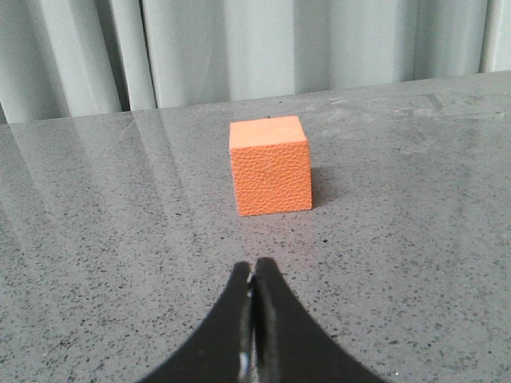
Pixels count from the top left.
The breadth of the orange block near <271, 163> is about 0.059 meters.
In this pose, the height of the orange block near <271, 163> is 0.060 meters.
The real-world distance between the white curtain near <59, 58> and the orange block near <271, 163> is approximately 0.494 meters.
